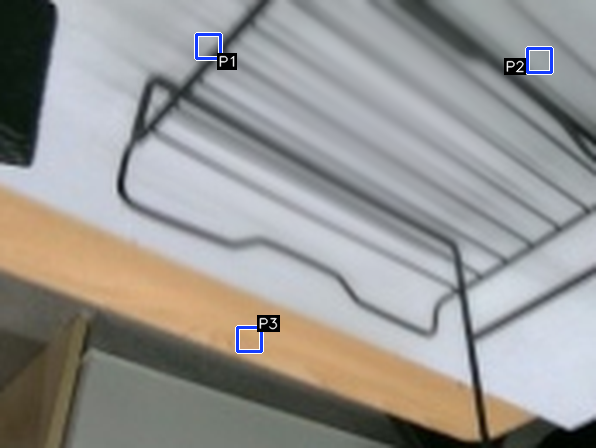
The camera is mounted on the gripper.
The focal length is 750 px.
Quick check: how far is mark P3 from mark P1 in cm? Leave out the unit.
27.1
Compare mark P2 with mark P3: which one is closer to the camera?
mark P2
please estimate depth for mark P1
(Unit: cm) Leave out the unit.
32.6
